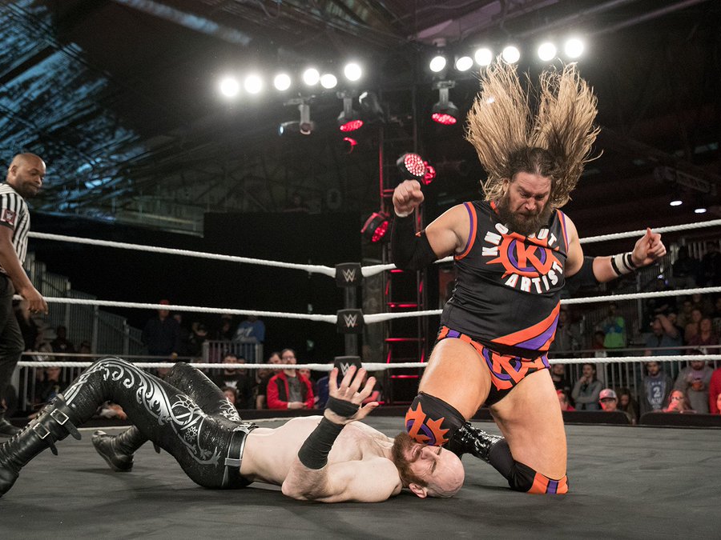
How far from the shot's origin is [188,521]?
1.55m

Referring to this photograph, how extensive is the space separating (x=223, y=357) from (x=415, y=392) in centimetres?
235

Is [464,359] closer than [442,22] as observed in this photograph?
Yes

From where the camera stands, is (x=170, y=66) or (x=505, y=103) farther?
(x=170, y=66)

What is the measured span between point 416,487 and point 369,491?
131 millimetres

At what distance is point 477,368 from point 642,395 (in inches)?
200

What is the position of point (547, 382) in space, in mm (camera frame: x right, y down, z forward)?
(530, 321, 2174)

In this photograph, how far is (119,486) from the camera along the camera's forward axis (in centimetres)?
199

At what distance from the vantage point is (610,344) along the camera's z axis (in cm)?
832

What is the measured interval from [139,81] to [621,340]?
6182 millimetres

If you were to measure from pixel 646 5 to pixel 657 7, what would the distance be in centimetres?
9

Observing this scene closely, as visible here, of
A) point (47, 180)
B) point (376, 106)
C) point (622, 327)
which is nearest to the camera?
point (376, 106)

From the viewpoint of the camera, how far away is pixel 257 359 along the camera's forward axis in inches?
334

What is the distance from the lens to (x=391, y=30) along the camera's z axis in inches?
290

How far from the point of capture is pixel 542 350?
218 cm

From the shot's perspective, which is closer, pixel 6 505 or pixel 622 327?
pixel 6 505

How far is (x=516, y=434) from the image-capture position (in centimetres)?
215

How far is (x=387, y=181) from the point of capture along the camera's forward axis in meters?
7.42

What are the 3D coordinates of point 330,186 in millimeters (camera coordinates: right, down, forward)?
(-506, -1396, 12654)

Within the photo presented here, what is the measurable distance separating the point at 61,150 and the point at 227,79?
4.24 meters

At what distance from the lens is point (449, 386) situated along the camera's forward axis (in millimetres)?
2044

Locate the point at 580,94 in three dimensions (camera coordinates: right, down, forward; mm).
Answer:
(660, -530, 2305)

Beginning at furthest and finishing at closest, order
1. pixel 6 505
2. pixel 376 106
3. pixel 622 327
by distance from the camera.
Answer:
pixel 622 327 → pixel 376 106 → pixel 6 505
